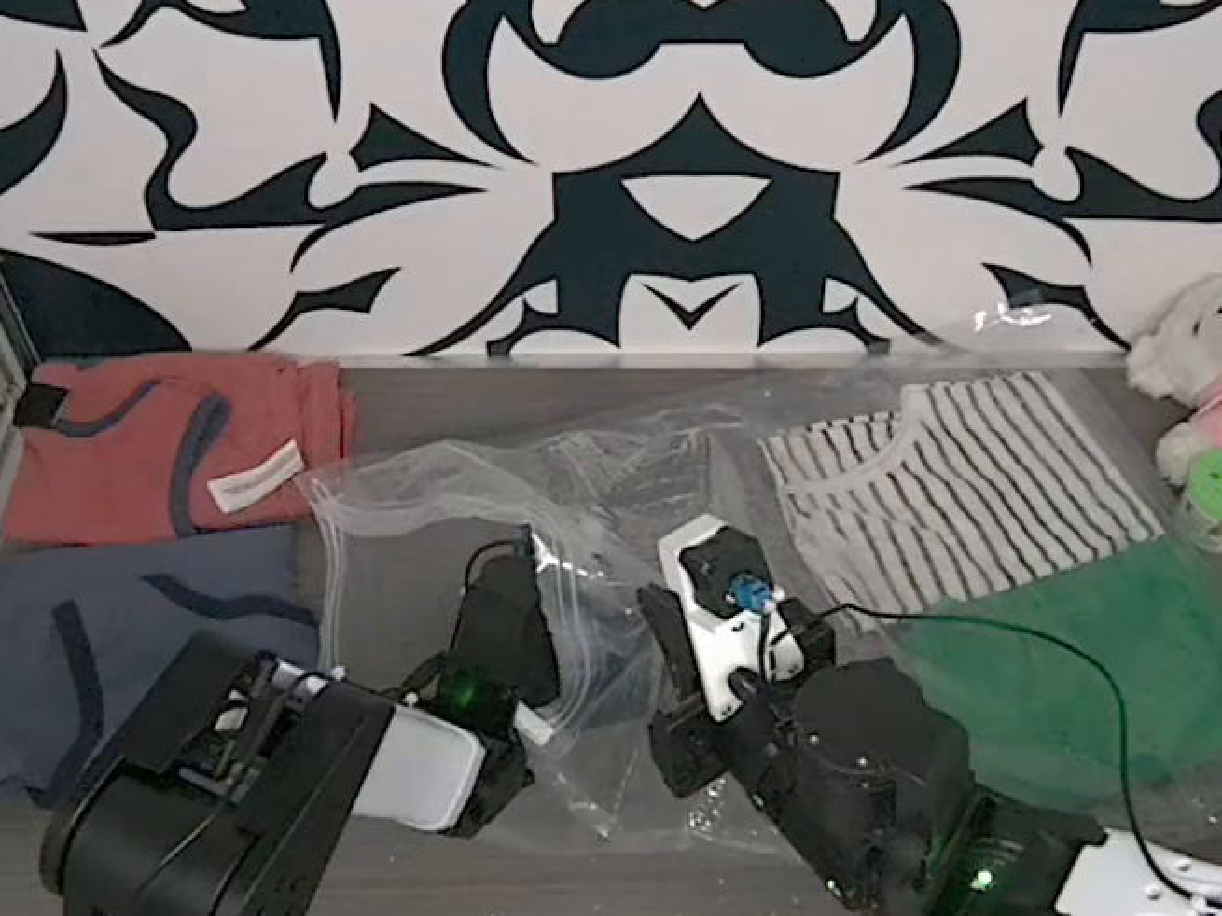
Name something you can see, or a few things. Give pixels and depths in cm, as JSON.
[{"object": "red tank top", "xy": [109, 450], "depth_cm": 112.8}]
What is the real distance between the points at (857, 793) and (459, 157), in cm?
70.1
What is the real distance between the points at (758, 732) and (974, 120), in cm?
62.3
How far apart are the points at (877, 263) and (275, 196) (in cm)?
49.7
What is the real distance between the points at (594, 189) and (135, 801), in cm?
69.8
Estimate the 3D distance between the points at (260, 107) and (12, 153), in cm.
20.1
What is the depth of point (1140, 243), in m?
1.160
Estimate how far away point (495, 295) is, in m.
1.215
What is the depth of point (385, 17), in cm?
101.2
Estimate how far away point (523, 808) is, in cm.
81.8
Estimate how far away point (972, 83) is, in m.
1.063
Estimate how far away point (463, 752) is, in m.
0.745
